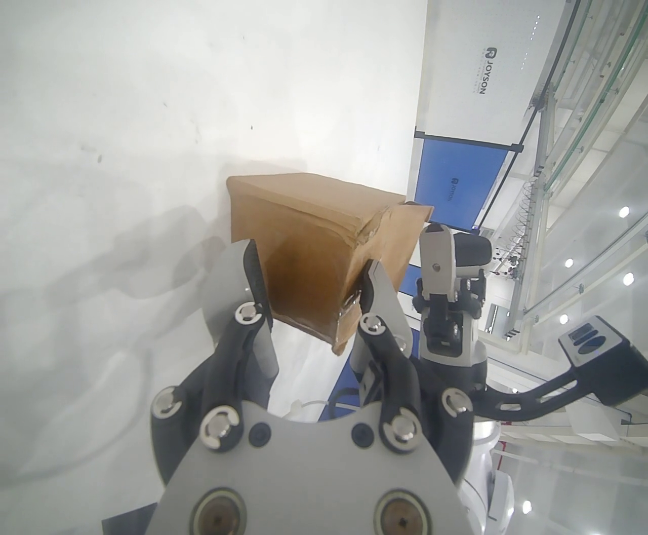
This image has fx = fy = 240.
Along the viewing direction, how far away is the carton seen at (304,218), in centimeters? 11 cm.
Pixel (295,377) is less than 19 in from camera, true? Yes.
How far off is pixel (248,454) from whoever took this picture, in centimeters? 5 cm.
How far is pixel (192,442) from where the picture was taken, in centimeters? 6 cm.
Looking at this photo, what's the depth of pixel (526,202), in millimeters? 4883 mm.
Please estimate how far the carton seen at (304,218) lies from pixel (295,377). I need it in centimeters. 29 cm.
